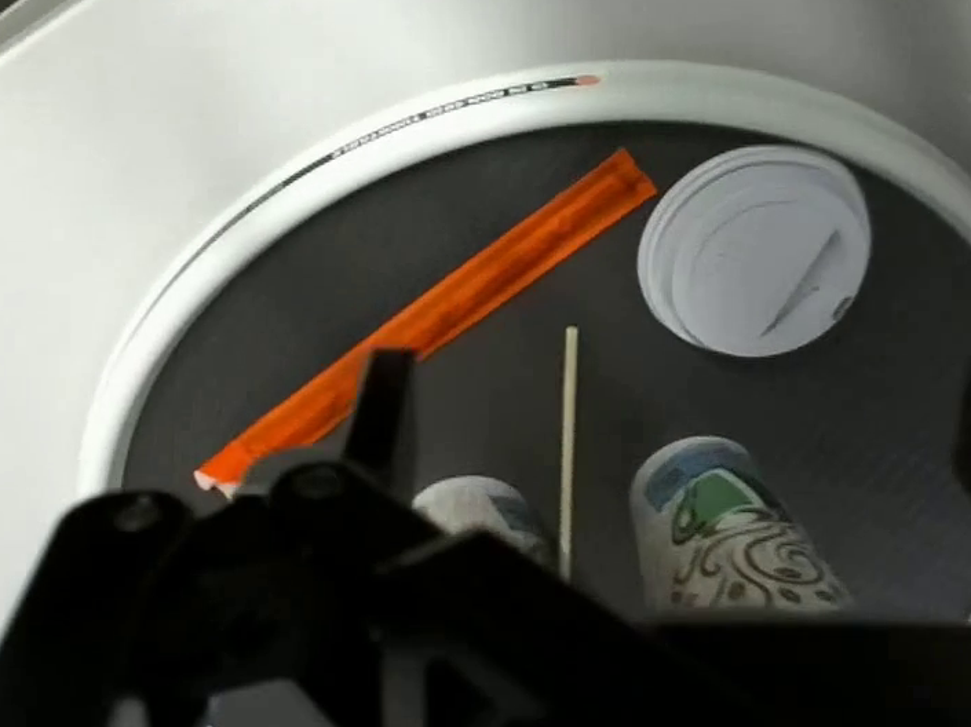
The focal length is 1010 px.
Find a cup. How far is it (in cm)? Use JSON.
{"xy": [725, 548], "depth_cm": 36.9}
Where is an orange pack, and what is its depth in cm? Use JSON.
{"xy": [614, 190], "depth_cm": 37.7}
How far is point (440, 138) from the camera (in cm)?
35.7
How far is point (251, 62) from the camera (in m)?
0.36
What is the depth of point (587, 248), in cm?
38.9
